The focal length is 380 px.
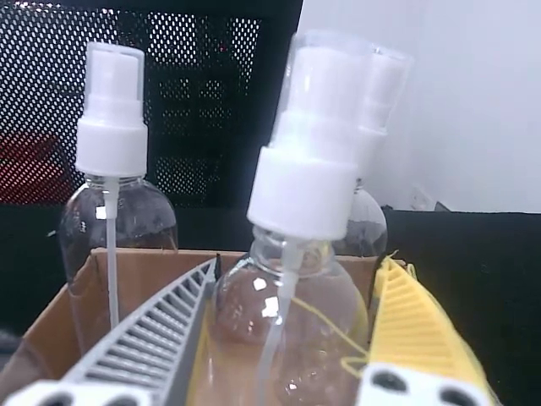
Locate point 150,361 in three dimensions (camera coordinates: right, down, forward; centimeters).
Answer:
(-2.4, 3.5, 8.4)

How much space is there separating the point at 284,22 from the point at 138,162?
201mm

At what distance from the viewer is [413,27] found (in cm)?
142.5

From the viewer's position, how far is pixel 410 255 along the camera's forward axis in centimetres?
32.4

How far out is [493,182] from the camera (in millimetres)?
1069

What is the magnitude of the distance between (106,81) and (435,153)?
4.626 feet

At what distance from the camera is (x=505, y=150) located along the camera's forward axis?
1.027 metres

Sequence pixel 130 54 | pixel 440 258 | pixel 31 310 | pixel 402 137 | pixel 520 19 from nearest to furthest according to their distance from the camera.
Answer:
pixel 130 54
pixel 31 310
pixel 440 258
pixel 520 19
pixel 402 137

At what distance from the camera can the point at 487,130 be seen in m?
1.101

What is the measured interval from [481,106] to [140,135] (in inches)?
48.80

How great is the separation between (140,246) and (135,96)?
52 mm

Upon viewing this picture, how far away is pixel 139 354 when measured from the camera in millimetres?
85

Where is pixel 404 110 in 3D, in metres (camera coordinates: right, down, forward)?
(0.581, -0.353, 1.556)

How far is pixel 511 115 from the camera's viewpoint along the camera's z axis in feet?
3.303

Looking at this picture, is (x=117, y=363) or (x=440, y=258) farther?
(x=440, y=258)

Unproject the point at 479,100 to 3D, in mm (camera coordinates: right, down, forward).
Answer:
(645, -287, 1135)

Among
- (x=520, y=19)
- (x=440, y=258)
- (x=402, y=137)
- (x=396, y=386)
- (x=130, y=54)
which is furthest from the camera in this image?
(x=402, y=137)

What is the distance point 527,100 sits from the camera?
95.6 centimetres

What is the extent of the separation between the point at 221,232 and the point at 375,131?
230 mm

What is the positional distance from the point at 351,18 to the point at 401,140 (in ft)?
1.692

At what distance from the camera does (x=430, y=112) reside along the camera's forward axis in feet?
4.555

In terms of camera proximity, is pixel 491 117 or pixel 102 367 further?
pixel 491 117

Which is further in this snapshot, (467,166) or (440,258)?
(467,166)
